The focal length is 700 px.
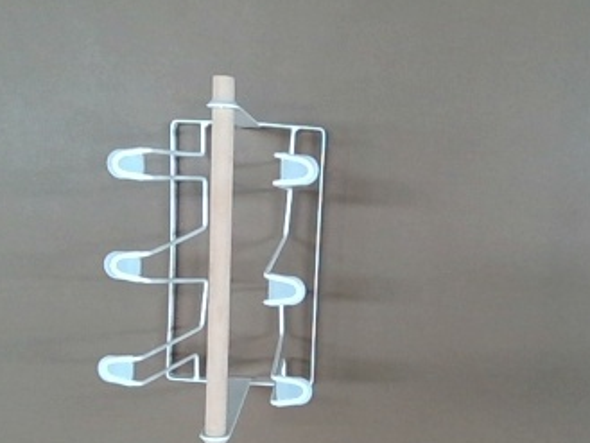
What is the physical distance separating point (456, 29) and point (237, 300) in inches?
11.79

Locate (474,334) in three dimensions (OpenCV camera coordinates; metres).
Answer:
(0.162, 0.102, 0.614)

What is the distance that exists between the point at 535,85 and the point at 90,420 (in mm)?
497

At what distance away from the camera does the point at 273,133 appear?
0.612m

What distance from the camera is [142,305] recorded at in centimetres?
62.6

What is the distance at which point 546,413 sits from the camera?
0.614 metres

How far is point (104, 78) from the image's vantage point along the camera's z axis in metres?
0.617

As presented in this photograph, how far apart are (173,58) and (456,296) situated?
0.321 m

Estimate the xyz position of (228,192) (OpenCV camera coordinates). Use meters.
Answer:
(-0.042, -0.017, 0.448)

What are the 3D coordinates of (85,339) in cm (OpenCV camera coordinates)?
(-19.0, 10.8, 63.0)

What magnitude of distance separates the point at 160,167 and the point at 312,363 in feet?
0.714

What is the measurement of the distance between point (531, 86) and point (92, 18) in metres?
0.377

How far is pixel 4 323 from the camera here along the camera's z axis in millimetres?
631

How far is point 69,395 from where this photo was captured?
2.074 ft

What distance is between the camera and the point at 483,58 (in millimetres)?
603

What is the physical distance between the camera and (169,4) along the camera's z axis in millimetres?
612

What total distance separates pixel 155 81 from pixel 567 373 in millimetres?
448

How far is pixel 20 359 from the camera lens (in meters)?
0.632
